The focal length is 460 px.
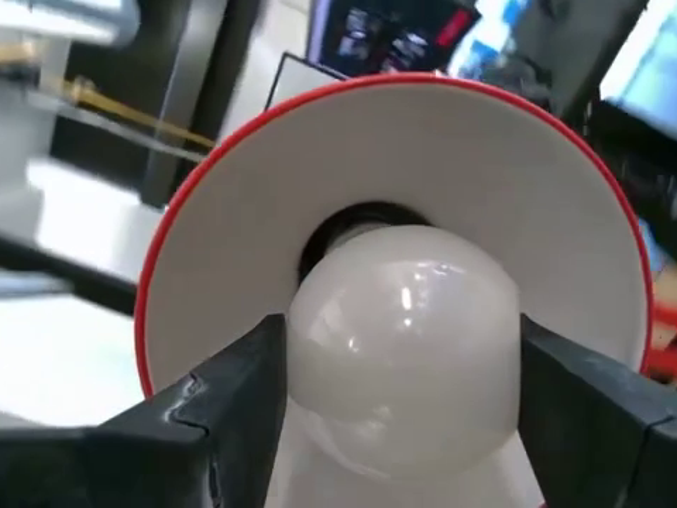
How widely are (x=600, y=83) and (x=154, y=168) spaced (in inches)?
114.52

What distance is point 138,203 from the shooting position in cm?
328.9

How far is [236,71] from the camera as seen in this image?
9.447 ft

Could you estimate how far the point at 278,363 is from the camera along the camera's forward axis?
90mm

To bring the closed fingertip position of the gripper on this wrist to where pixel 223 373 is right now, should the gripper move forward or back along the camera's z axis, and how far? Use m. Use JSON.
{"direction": "back", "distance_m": 0.034}

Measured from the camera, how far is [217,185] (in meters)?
0.122

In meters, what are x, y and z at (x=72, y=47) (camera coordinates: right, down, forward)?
(-1.650, -1.284, 2.877)

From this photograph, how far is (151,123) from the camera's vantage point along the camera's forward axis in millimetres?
2981

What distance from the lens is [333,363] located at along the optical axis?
95 mm

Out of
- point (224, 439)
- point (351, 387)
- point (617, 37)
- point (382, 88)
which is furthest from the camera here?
point (617, 37)

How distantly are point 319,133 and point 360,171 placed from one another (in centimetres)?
1.7

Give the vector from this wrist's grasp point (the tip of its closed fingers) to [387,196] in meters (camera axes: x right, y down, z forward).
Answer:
(0.000, -0.036, 0.029)

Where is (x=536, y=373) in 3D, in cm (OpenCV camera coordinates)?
(3.7, 2.2, 8.3)

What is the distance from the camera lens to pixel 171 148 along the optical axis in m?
3.045

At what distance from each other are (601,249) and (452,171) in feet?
0.155

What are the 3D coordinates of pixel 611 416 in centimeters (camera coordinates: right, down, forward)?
(3.9, 2.3, 6.3)

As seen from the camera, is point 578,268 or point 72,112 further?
point 72,112

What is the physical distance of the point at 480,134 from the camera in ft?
0.393

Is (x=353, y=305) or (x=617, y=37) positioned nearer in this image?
(x=353, y=305)

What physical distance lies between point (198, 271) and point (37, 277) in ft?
1.702

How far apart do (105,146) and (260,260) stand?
135.74 inches

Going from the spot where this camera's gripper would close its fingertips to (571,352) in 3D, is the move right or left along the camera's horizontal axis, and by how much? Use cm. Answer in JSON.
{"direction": "right", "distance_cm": 2.8}

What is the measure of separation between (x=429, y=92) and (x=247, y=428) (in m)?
0.087

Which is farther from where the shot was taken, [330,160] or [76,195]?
[76,195]

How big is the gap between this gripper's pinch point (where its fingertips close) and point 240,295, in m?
0.054

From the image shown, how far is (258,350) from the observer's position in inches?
3.32

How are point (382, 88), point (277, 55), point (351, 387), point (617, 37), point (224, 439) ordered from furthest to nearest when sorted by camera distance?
point (277, 55) > point (617, 37) > point (382, 88) > point (351, 387) > point (224, 439)
